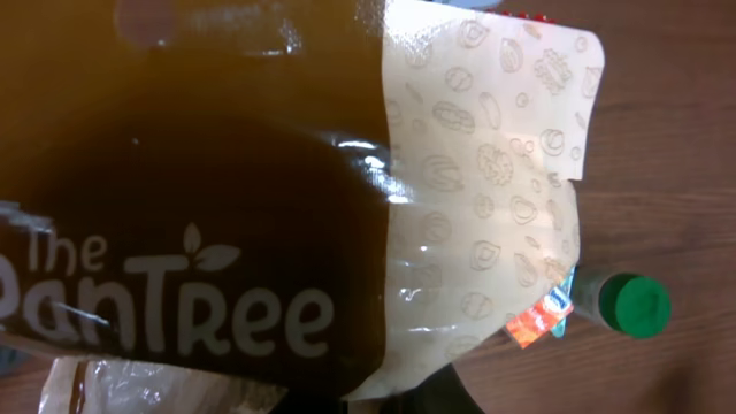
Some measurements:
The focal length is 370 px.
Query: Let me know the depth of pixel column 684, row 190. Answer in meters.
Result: 0.493 m.
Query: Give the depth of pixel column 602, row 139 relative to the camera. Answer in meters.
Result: 0.475 m.
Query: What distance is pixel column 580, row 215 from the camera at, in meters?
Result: 0.472 m.
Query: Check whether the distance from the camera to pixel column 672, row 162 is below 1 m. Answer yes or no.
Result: Yes.
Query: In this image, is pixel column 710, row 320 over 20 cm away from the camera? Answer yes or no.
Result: Yes.
